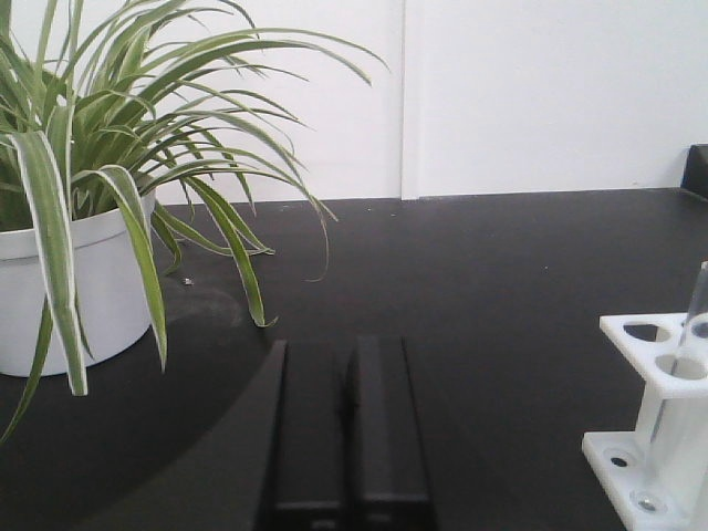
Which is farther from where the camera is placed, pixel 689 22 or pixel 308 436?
pixel 689 22

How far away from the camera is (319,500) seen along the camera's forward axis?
74 mm

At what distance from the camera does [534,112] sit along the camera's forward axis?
808mm

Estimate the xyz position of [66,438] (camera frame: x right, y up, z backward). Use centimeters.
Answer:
(-18.3, -13.2, -36.7)

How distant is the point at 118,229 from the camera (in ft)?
1.351

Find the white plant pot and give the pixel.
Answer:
(82, 285)

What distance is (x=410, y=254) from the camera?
2.101ft

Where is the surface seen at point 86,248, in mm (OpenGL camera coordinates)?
(-183, -5, -395)

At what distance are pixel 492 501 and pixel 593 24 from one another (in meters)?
0.840

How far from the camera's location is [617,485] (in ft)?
1.014

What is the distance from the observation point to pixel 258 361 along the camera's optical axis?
1.462 feet

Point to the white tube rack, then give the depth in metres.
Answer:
(611,456), 0.331 metres

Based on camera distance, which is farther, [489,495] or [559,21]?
[559,21]

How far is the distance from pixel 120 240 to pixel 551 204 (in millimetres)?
612

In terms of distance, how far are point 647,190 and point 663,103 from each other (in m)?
0.131

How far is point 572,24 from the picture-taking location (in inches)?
30.08

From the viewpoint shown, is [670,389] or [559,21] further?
[559,21]

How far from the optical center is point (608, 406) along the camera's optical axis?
386 mm

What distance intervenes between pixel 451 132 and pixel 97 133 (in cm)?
55.0
